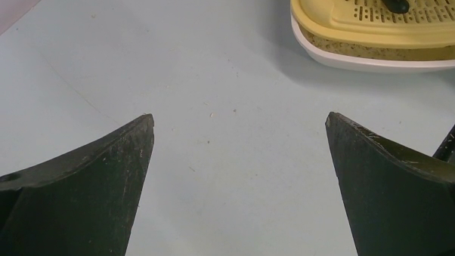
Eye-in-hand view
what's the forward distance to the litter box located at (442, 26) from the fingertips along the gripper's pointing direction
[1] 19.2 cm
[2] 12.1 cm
1

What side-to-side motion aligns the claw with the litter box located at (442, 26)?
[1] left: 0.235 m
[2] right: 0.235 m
2

